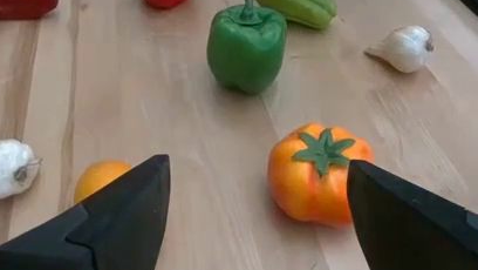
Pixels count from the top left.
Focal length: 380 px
1. If the picture loses rows of pixels from its bottom, does the orange-red tomato at pixel x=312, y=155 outlast the green pepper at pixel x=250, y=27?
(a) yes
(b) no
(b) no
2. Pulling the orange-red tomato at pixel x=312, y=155 to centre it in the picture: is the leading edge its right or left side?
(a) right
(b) left
(b) left
